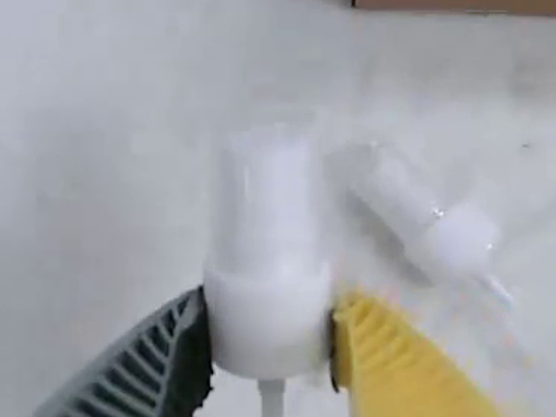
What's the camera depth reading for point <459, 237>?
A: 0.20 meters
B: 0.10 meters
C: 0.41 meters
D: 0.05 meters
A: 0.20 meters
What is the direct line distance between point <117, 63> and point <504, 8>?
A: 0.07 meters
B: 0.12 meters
B: 0.12 meters
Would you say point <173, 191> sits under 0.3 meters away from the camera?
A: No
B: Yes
B: Yes
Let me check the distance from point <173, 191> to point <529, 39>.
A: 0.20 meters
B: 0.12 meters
B: 0.12 meters
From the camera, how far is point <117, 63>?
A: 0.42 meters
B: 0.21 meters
B: 0.21 meters
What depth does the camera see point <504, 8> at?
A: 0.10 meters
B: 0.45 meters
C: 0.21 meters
C: 0.21 meters
